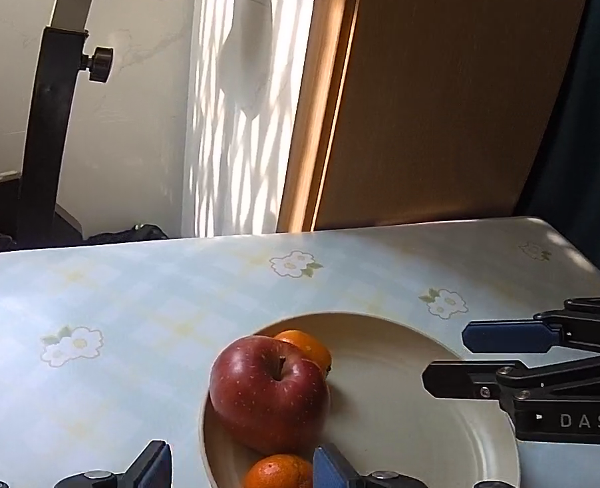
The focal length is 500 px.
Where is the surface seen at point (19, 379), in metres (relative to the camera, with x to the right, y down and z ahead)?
(-0.181, 0.082, 0.275)

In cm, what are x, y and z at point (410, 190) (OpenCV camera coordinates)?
(12.4, -6.2, 55.0)

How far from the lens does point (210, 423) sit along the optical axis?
9.87 inches

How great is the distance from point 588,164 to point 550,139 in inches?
2.44

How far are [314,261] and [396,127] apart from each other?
0.550 feet

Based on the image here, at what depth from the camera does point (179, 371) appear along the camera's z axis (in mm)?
310

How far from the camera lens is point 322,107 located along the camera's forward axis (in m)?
0.459

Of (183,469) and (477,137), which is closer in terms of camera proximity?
(183,469)

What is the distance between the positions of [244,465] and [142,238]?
89.6cm

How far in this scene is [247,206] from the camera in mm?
710

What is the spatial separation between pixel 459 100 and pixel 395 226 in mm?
155

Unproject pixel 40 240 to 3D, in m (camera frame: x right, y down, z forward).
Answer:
(-0.412, -0.019, 0.724)

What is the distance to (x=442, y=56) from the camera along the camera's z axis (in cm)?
45.8

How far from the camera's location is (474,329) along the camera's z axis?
0.276 meters

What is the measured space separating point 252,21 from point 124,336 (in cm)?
47.6

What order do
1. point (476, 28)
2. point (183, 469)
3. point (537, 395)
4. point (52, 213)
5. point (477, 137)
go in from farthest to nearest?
1. point (52, 213)
2. point (477, 137)
3. point (476, 28)
4. point (183, 469)
5. point (537, 395)

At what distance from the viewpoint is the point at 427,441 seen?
0.289 meters

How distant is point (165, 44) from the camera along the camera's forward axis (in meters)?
0.915

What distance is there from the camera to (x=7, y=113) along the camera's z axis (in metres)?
0.840

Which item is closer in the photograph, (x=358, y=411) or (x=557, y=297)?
(x=358, y=411)

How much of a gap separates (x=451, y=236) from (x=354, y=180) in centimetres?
12.2

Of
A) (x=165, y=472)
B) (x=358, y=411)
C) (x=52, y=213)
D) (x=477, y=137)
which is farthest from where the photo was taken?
(x=52, y=213)
